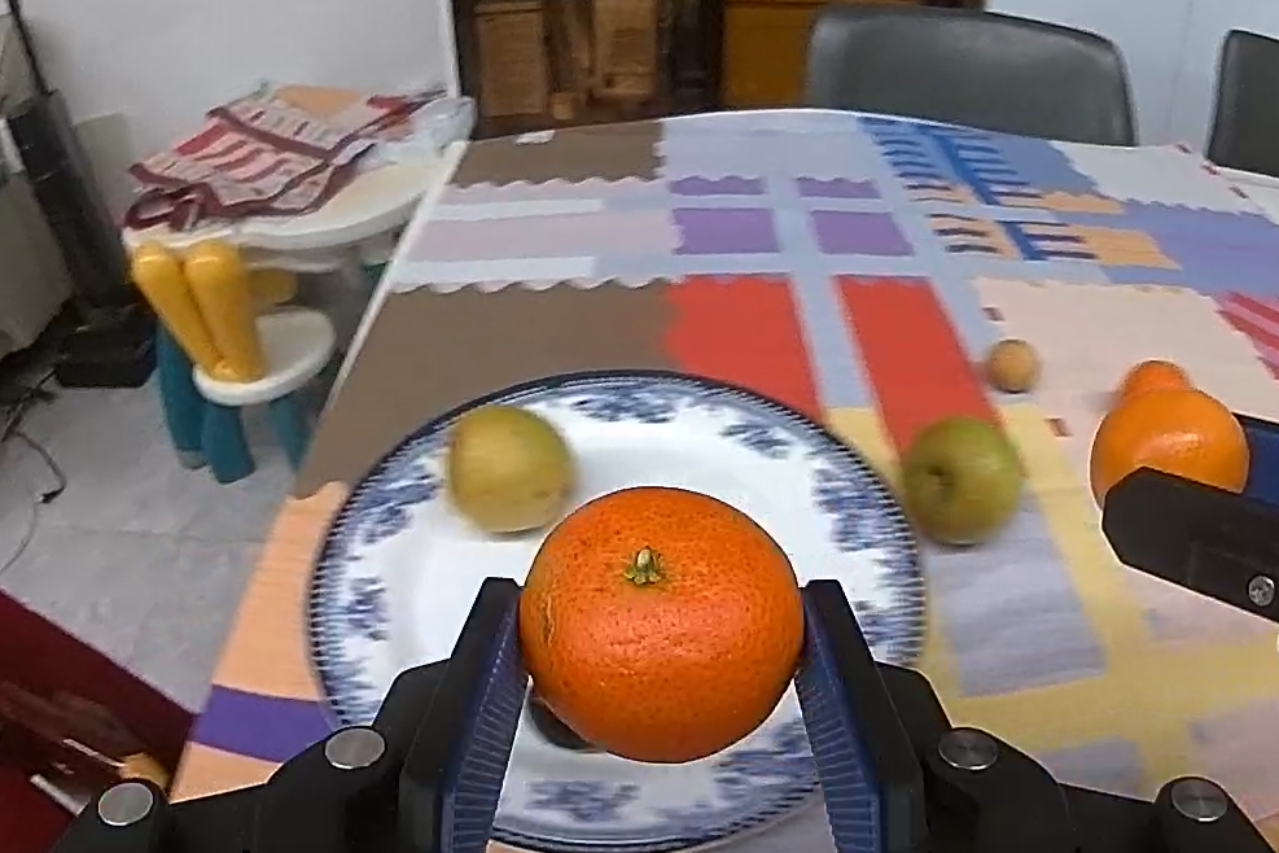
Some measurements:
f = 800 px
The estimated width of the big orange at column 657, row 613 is 39 millimetres.
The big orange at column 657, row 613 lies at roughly 99 millimetres from the camera.
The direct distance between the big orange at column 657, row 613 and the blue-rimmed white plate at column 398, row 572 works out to 204 millimetres.
